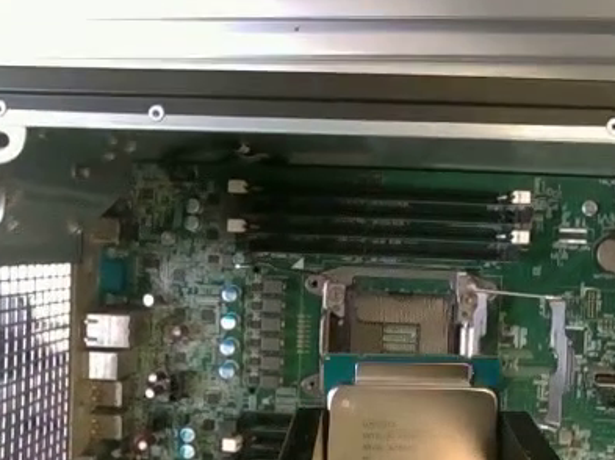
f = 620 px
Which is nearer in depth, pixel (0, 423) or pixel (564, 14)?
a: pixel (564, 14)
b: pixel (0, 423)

b

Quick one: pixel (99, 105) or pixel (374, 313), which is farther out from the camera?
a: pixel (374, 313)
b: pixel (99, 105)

a

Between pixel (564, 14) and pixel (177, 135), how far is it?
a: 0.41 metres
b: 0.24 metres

b

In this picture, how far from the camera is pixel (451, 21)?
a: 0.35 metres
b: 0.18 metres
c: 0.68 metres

a

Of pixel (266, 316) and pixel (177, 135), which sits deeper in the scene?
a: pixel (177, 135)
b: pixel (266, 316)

b

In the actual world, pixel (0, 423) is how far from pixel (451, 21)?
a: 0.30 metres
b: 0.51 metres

a

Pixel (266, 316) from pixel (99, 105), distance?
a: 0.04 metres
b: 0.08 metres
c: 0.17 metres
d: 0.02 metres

c

